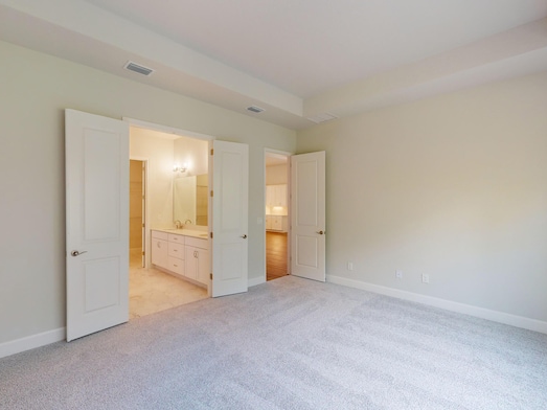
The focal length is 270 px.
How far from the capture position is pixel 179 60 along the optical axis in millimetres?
2984

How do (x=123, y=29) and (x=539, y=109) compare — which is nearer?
(x=123, y=29)

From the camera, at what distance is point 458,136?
12.3 feet

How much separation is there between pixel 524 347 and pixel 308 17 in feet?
12.9

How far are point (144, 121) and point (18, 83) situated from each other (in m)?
1.22

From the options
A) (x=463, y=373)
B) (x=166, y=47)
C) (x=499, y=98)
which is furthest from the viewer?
(x=499, y=98)

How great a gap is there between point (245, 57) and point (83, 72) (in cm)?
184

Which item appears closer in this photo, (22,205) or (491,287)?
(22,205)

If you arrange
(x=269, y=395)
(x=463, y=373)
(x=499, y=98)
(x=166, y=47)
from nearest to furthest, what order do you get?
(x=269, y=395) → (x=463, y=373) → (x=166, y=47) → (x=499, y=98)

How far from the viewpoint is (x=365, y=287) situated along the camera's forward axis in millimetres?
4591

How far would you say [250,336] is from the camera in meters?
2.90

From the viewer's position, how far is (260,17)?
8.49 feet

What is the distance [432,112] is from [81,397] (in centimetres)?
499

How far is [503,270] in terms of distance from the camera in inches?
136

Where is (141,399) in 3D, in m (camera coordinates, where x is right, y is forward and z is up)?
(-0.97, 1.91, -1.42)

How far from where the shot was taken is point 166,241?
5.28m

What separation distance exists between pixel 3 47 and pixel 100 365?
305cm

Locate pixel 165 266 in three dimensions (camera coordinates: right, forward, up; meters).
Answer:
(-2.20, 5.32, -1.24)

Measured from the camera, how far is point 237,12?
250cm

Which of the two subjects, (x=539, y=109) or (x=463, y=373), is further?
(x=539, y=109)

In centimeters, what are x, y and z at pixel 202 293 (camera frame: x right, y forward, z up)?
(-116, 427, -143)

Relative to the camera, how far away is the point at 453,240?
380cm

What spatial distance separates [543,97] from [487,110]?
477 millimetres
